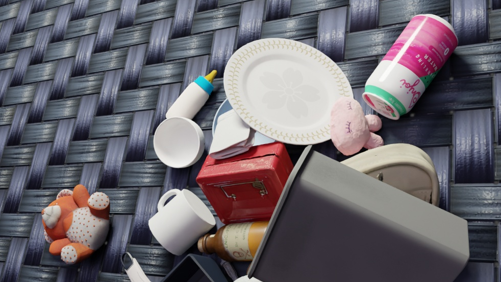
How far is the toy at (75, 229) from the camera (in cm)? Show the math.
Endpoints: (76, 185), (76, 263)
Real size ~ 16.9 cm
Size in the image = 263 - 185 = 78 px
Focal length ~ 470 px
Distance from the camera = focal length * real size / size in the image = 470 * 16.9 / 78 = 101.8 cm
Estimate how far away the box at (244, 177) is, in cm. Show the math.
Endpoints: (195, 179), (287, 179)
Real size ~ 16.0 cm
Size in the image = 287 - 195 = 92 px
Distance from the camera = focal length * real size / size in the image = 470 * 16.0 / 92 = 81.7 cm
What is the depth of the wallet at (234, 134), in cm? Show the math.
Endpoints: (231, 109), (231, 156)
Real size ~ 8.4 cm
Size in the image = 156 - 109 = 47 px
Distance from the camera = focal length * real size / size in the image = 470 * 8.4 / 47 = 84.0 cm
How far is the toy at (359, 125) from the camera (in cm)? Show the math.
Endpoints: (350, 97), (350, 155)
Real size ~ 9.9 cm
Size in the image = 155 - 97 = 58 px
Distance from the camera = focal length * real size / size in the image = 470 * 9.9 / 58 = 80.2 cm
